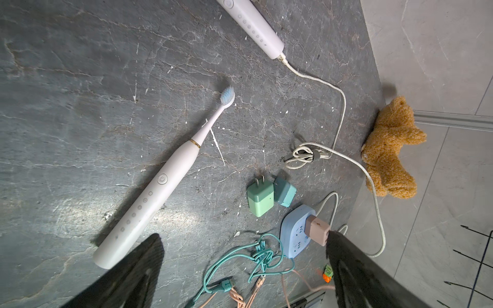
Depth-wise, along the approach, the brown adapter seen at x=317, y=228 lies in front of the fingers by 18.9 cm.
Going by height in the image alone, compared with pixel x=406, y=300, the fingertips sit higher.
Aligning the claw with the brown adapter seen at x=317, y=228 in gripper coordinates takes 15.1 cm right and 21.8 cm down.
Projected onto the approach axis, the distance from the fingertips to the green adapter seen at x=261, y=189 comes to 15.4 cm.
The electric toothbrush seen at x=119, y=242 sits 14.2 cm from the gripper's fingertips.
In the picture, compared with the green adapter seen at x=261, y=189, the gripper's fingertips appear lower.
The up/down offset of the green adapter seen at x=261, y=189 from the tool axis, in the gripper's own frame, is 9.2 cm down.
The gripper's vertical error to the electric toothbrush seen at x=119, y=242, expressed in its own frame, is 6.0 cm down.
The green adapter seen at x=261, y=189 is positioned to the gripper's right.
